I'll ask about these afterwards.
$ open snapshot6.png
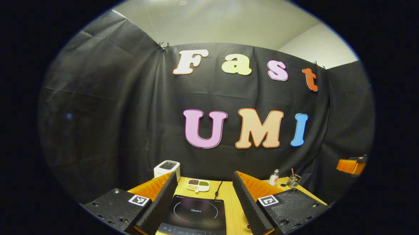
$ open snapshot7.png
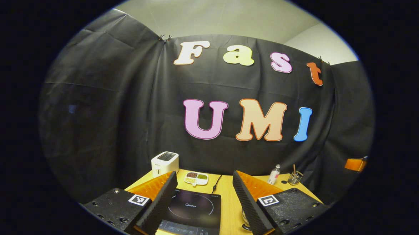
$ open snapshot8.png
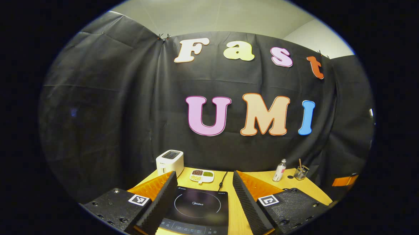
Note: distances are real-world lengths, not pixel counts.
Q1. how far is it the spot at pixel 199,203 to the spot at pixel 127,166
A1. 614 millimeters

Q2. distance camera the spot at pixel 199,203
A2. 351 millimeters

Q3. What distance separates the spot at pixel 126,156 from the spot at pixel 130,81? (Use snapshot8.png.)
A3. 600 millimeters

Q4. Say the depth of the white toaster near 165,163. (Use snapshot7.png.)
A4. 567 millimeters

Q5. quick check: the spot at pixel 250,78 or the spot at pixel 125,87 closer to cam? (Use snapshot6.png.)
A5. the spot at pixel 125,87

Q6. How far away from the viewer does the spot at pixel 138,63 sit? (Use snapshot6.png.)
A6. 670 millimeters

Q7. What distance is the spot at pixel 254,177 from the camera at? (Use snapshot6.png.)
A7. 697 millimeters

